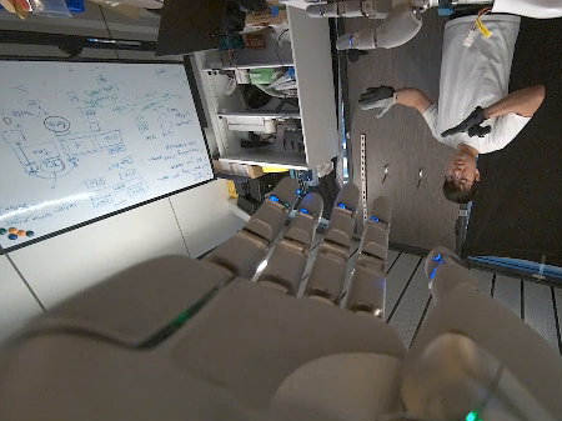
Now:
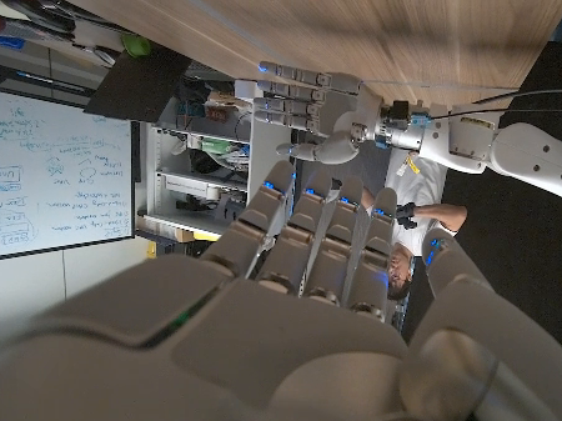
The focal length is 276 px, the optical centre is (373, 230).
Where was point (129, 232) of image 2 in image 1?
[211, 175]
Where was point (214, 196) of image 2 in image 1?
[271, 129]
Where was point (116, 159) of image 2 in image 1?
[183, 108]
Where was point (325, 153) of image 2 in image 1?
[386, 34]
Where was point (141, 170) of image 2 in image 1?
[206, 115]
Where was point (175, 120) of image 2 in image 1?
[220, 58]
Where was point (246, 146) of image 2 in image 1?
[291, 69]
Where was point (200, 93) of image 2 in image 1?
[237, 18]
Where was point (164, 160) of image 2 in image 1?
[221, 102]
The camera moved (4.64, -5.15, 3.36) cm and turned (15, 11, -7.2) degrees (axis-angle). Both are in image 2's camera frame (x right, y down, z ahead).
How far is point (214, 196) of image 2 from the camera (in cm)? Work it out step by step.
Same point in image 1: (271, 129)
Lens distortion: small, but non-square pixels can throw off triangulation
Depth by eye: about 198.3 cm
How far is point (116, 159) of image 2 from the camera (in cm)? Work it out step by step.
Same point in image 1: (183, 108)
Lens distortion: small, but non-square pixels can throw off triangulation
Depth by eye: about 174.2 cm
